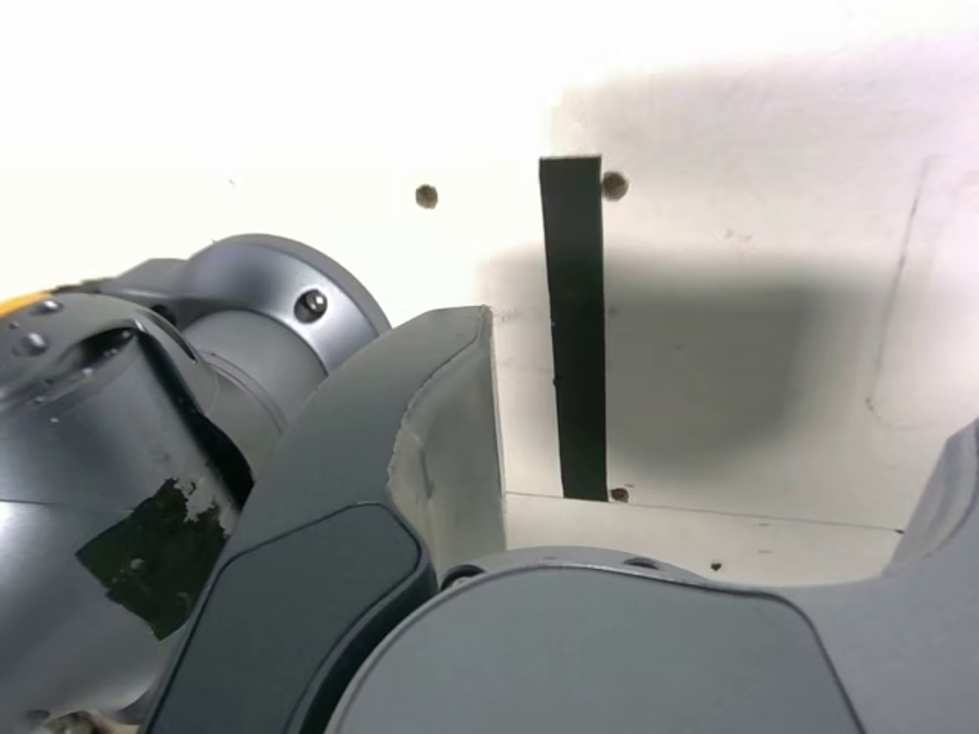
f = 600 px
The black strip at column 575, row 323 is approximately 0.02 meters in width.
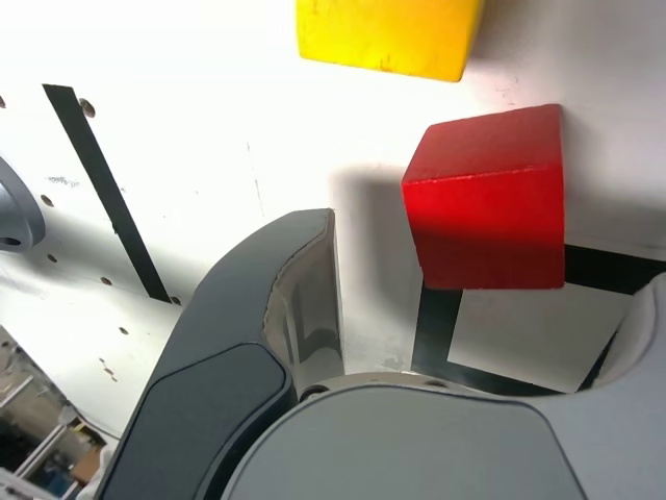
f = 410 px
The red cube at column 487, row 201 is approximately 0.04 meters in width.
